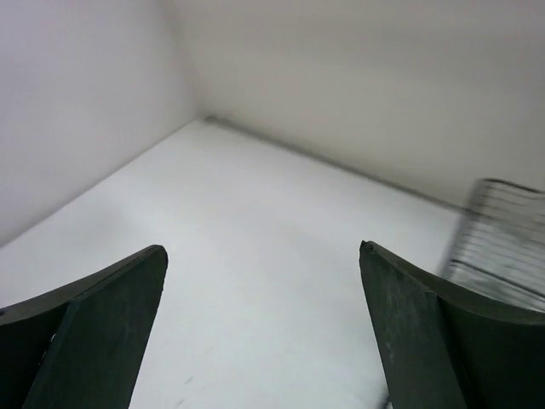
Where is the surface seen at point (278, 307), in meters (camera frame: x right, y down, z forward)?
(0.007, 0.155, 0.520)

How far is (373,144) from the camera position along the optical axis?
0.665 meters

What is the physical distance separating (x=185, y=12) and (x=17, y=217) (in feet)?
1.930

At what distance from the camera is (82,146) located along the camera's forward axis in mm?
760

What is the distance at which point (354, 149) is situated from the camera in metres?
0.705

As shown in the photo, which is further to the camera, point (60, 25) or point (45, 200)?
point (45, 200)

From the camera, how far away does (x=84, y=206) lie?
0.750 metres

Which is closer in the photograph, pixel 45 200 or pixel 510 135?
pixel 510 135

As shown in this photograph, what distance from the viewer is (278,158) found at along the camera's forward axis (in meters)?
0.779

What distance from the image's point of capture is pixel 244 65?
0.755 m

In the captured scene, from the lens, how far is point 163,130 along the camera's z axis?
2.954 ft

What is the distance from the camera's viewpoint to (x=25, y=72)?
2.071 feet

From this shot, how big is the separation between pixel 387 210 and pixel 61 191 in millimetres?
712

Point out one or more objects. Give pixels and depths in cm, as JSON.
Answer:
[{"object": "basket", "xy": [504, 245], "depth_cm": 54.8}]

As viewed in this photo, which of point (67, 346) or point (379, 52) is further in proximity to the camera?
point (379, 52)

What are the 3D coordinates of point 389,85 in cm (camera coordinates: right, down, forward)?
(19.5, -20.5, 56.6)

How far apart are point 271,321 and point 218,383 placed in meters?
0.111

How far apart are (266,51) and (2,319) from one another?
0.710 m
